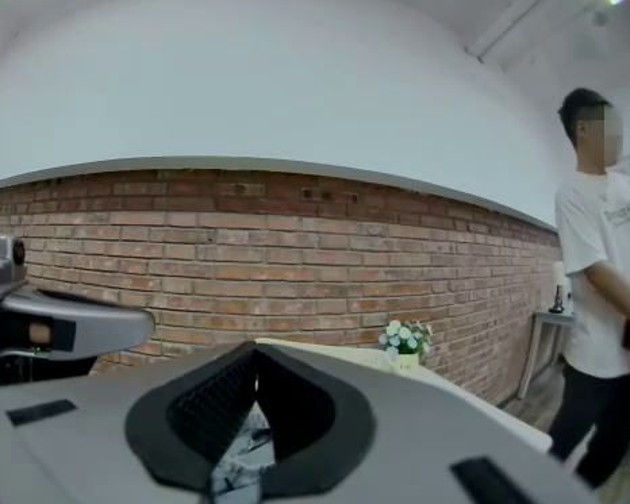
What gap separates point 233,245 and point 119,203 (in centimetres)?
46.3

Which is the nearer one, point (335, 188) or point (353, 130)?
point (353, 130)

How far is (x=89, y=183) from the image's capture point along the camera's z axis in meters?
0.457

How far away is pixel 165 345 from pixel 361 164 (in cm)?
90.0

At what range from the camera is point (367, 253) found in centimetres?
78.7

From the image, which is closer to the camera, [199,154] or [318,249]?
[199,154]

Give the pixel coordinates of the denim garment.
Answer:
[241, 453]

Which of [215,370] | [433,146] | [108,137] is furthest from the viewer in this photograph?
[433,146]

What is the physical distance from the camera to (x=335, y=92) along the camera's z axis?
2.103ft

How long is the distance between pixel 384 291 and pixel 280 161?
0.606 m

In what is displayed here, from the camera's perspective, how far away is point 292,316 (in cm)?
68.5

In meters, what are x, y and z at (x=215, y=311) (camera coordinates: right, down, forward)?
(-0.320, 0.202, 0.605)

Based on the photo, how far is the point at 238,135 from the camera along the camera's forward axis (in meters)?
0.524

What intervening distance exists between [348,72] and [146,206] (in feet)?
3.047

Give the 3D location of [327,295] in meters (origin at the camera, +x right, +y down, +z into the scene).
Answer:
(0.048, 0.153, 0.729)

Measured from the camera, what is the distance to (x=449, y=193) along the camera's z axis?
84.9cm

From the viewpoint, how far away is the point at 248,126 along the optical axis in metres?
0.534

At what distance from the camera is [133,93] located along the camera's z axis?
0.398m
